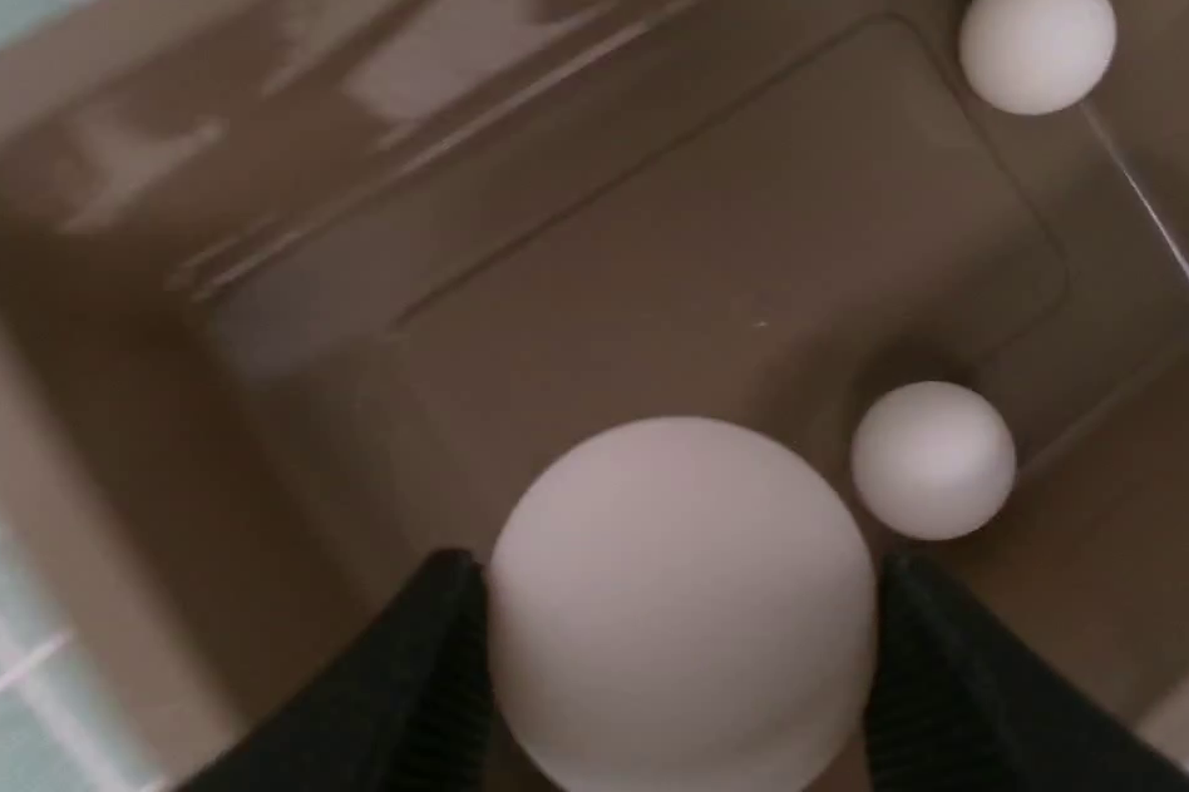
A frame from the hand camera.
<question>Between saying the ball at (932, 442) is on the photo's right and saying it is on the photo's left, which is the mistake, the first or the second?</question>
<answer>the second</answer>
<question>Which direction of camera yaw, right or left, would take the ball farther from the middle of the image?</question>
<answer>left</answer>
